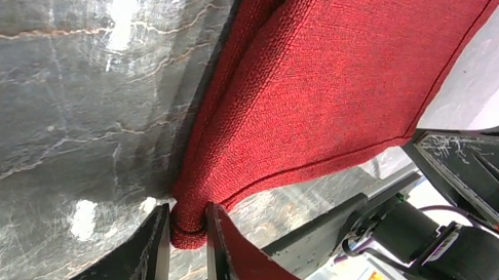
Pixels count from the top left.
### How far laterally do the gripper fingers have to travel to be aligned with the red fabric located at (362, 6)? Measure in inches.
right by 2.7 inches

### What's the along-axis gap between the gripper tips and the red fabric? Measure in inches.
2.6 inches

